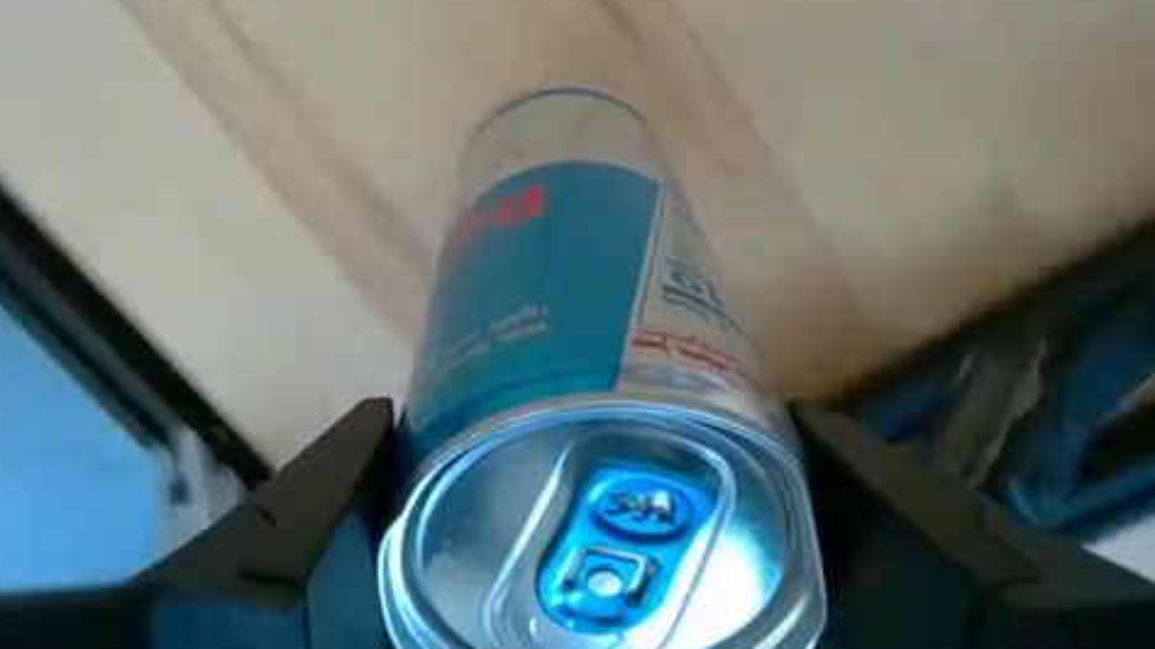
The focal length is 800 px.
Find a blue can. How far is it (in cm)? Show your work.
Location: (567, 291)
Opposite edges: (402, 428), (762, 396)
Span in pixels = sqrt((762 - 402)**2 + (428 - 396)**2) = 361 px
Physical span ~ 4.0 cm
Depth = focal length * physical span / span in pixels = 800 * 4.0 / 361 = 8.9 cm
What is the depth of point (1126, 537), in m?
0.229
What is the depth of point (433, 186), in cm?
22.9
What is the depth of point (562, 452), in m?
0.083
